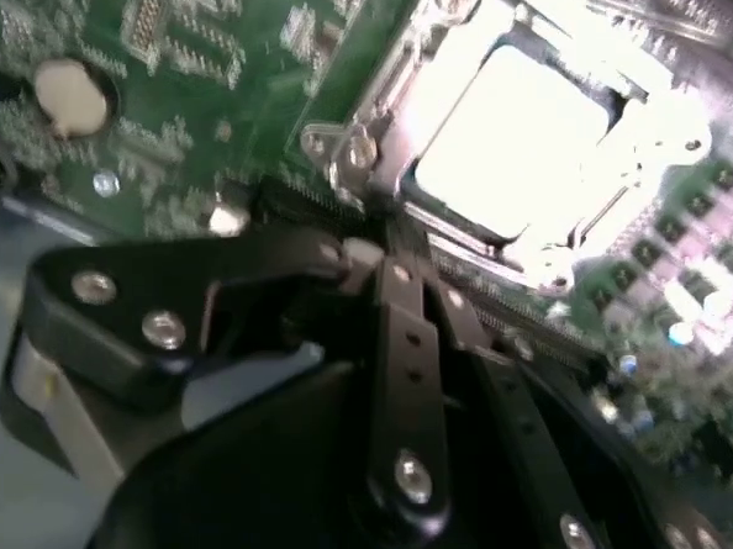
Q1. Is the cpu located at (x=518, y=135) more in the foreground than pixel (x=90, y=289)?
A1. No

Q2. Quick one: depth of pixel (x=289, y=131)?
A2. Approximately 5.7 inches

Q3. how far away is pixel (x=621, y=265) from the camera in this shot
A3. Approximately 6.5 inches

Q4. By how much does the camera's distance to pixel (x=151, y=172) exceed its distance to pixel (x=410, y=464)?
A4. Approximately 3.4 inches

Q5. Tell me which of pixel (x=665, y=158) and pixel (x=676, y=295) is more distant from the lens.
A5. Pixel (x=676, y=295)

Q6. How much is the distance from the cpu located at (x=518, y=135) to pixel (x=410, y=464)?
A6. Approximately 4.0 inches

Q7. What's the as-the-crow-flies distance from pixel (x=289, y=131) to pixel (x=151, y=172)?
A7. Approximately 1.9 inches

